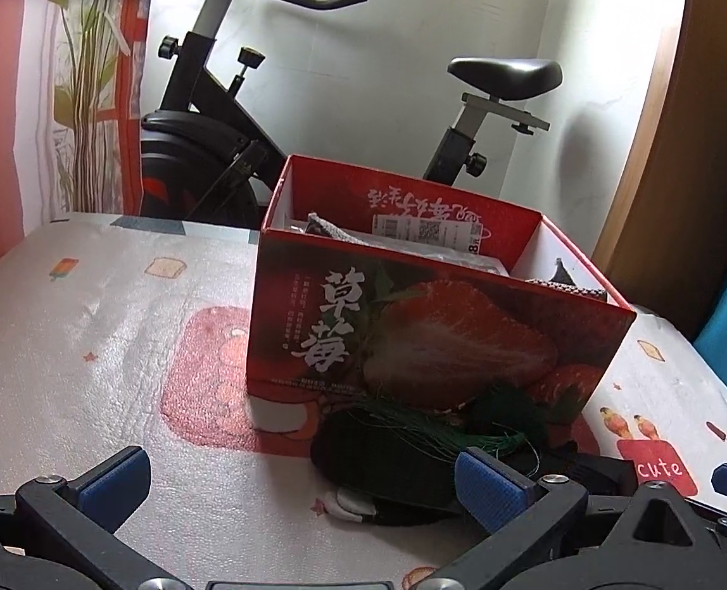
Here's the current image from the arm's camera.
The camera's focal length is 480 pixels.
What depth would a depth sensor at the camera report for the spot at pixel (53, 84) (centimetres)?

In this image, the depth of the spot at pixel (53, 84) is roughly 46.9cm.

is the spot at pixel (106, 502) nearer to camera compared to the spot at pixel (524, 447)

yes

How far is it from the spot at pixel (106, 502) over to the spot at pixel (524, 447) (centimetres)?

distance from the spot at pixel (106, 502) to the spot at pixel (524, 447) is roughly 28.4cm

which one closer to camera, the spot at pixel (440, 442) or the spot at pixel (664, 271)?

The nearer to the camera, of the spot at pixel (440, 442) and the spot at pixel (664, 271), is the spot at pixel (440, 442).

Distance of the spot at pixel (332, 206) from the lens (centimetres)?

As far as I can tell, the spot at pixel (332, 206) is 52.6cm from the camera.

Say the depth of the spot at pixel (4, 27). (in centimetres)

The spot at pixel (4, 27) sits 32.4cm from the camera.

